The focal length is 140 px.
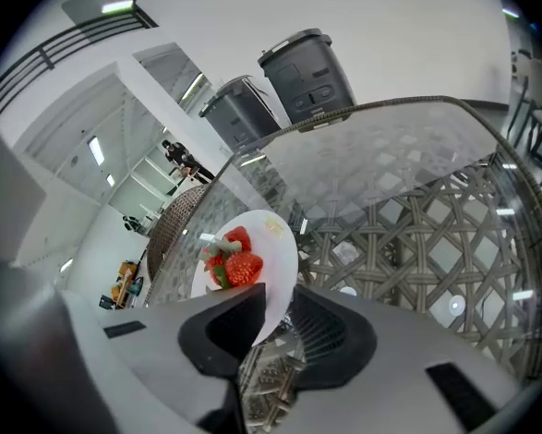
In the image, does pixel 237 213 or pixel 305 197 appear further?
pixel 237 213

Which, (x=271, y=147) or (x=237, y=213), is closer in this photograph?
(x=237, y=213)

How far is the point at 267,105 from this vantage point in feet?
3.924

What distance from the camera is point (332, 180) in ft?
0.515

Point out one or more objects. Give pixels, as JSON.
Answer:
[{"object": "table", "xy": [416, 204]}]

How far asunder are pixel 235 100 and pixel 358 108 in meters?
1.247

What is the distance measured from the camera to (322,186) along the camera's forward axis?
0.527 feet

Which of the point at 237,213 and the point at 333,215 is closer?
the point at 333,215

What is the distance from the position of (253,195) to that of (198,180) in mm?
3060

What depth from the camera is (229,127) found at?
3.965 ft

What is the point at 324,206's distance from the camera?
144 mm

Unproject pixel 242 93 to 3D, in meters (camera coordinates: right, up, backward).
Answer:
(-0.273, 1.117, -1.007)

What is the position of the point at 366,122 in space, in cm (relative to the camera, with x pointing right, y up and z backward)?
(15.9, 16.0, -17.8)

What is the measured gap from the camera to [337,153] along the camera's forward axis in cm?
17.7

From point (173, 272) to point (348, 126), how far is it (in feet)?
1.422

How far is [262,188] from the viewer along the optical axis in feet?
0.753

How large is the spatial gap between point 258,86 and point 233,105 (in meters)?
0.432

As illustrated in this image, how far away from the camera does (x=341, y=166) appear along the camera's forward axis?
16.1cm
